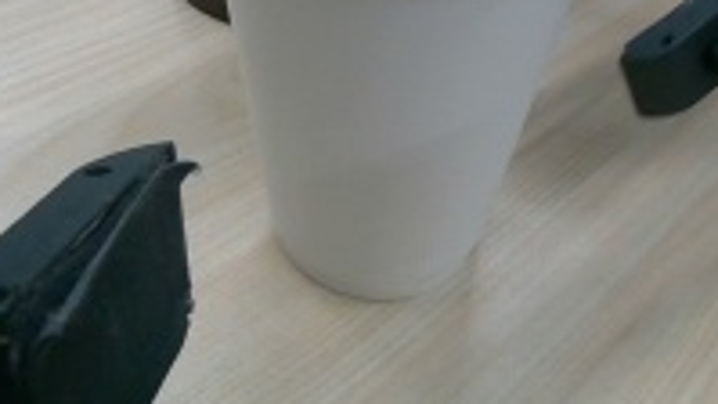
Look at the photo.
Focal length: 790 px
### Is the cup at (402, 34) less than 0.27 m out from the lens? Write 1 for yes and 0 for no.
1

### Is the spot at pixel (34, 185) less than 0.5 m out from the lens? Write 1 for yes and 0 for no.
1

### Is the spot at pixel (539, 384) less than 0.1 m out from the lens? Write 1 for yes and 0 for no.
0

